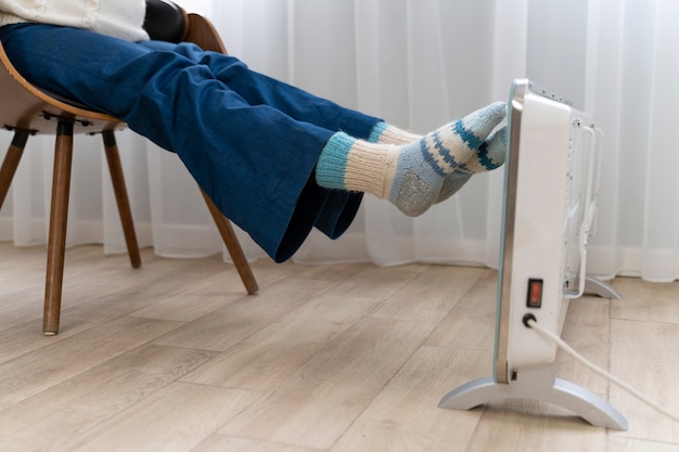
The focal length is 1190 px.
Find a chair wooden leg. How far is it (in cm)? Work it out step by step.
Location: (58, 230)
Edges: (49, 334), (64, 121)
Span in pixels = √((64 − 49)² + (334 − 121)²) = 214 px
Physical span ≈ 39.5 cm
Distance = focal length × physical span / span in pixels = 1190 × 39.5 / 214 = 219.6 cm
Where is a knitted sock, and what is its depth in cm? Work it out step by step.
Location: (407, 160)
Edges: (318, 182), (502, 119)
Span in pixels = √((502 − 318)² + (182 − 119)²) = 194 px
Physical span ≈ 30.3 cm
Distance = focal length × physical span / span in pixels = 1190 × 30.3 / 194 = 185.9 cm
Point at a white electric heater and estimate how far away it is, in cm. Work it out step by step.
Location: (543, 255)
Edges: (534, 398), (553, 95)
Span in pixels = √((553 − 534)² + (398 − 95)²) = 304 px
Physical span ≈ 43.2 cm
Distance = focal length × physical span / span in pixels = 1190 × 43.2 / 304 = 169.1 cm
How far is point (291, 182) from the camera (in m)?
1.866
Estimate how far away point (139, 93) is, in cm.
203.3
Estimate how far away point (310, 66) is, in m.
2.941
